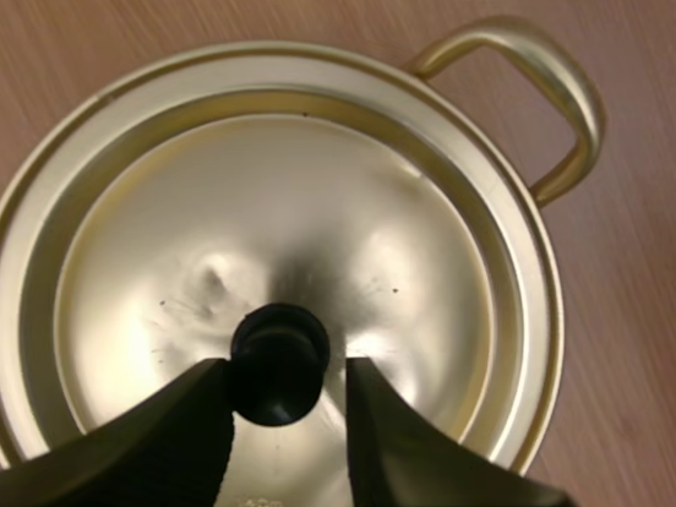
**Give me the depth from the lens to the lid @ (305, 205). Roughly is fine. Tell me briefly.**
Close to 14 cm.

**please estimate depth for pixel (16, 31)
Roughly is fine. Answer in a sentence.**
I'd say 19 cm.

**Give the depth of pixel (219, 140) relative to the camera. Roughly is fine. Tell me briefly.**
About 14 cm from the camera.

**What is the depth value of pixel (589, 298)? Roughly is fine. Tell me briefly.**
Maybe 21 cm.

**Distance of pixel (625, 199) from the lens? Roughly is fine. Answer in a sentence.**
That's 21 cm.

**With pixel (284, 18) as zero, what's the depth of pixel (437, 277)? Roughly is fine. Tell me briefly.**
Around -6 cm, I think.

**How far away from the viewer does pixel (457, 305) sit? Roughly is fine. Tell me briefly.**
14 cm, roughly.

